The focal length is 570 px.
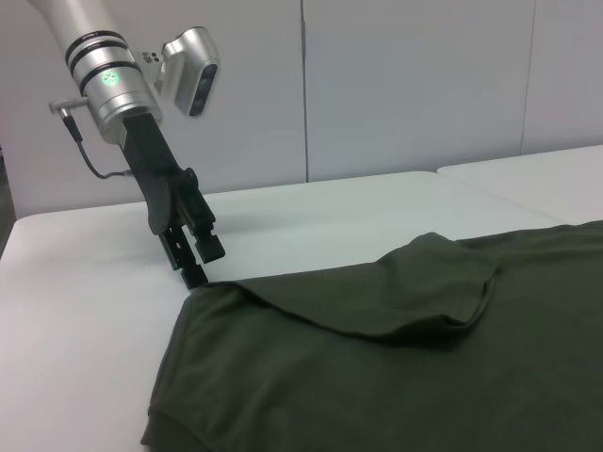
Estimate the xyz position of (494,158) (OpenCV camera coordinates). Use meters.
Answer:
(0.320, -0.117, 0.984)

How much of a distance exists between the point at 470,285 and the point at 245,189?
44.5 cm

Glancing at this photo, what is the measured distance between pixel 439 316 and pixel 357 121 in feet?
1.68

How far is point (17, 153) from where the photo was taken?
744 millimetres

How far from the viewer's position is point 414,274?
506mm

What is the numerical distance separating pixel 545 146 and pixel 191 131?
0.62m

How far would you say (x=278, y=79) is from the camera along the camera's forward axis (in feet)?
2.66

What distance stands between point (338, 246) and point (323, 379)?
0.874 ft

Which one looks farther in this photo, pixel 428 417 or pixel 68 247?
pixel 68 247

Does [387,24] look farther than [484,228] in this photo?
Yes

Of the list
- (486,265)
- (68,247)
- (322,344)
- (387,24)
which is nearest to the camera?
(322,344)

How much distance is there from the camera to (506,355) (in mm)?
383

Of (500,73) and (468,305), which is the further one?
(500,73)

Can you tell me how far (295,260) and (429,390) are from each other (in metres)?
0.26

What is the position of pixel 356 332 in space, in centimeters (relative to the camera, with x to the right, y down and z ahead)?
(3.6, 7.7, 41.5)

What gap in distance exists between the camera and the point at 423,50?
86.8 centimetres

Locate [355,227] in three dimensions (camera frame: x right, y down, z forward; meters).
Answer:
(0.057, 0.001, 0.668)

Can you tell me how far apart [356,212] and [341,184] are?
0.14 metres

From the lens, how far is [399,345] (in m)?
0.40

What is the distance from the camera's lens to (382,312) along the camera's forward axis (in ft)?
1.46

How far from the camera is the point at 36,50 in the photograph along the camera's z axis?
0.71 m

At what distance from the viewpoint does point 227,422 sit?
32.3cm

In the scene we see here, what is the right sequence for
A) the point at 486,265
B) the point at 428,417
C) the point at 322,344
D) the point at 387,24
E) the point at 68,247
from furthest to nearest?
the point at 387,24 → the point at 68,247 → the point at 486,265 → the point at 322,344 → the point at 428,417
